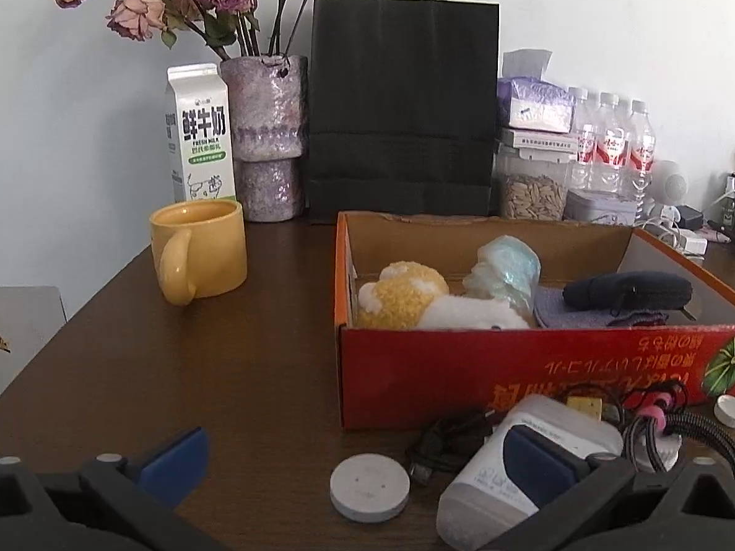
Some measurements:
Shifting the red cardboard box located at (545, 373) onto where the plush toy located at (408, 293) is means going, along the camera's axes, 74 millimeters to the left, 48 millimeters up and 54 millimeters forward.
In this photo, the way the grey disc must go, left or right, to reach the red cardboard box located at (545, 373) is right.
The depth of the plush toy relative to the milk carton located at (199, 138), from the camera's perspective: closer.
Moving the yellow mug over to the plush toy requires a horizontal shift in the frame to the right.
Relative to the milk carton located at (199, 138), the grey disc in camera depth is closer.
